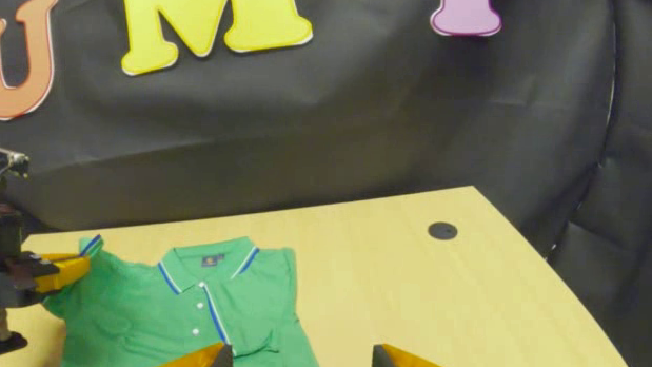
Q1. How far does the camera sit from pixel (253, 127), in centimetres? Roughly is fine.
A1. 59 centimetres.

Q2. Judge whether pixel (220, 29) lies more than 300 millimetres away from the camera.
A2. Yep.

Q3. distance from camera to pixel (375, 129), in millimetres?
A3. 616 millimetres.

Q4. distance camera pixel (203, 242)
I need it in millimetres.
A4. 596 millimetres.

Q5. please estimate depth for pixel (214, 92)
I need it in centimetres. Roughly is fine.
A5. 55 centimetres.

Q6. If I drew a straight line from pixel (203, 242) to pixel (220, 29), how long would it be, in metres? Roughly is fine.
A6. 0.44 metres.

